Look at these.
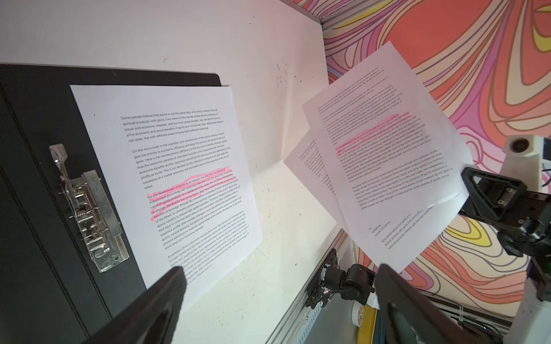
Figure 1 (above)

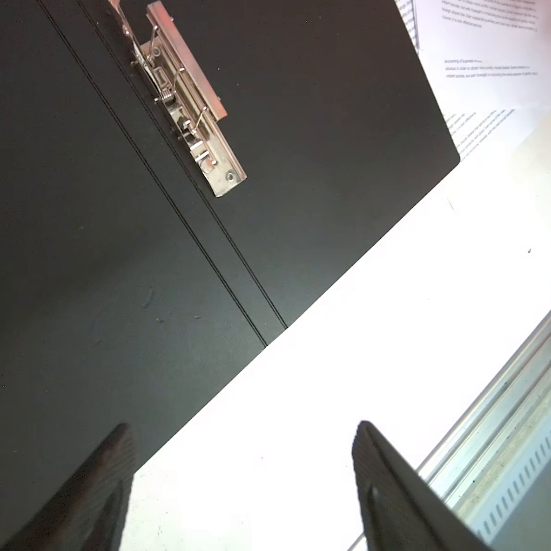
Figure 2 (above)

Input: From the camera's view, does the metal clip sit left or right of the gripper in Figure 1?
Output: Left
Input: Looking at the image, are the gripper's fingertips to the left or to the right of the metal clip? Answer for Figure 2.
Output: Right
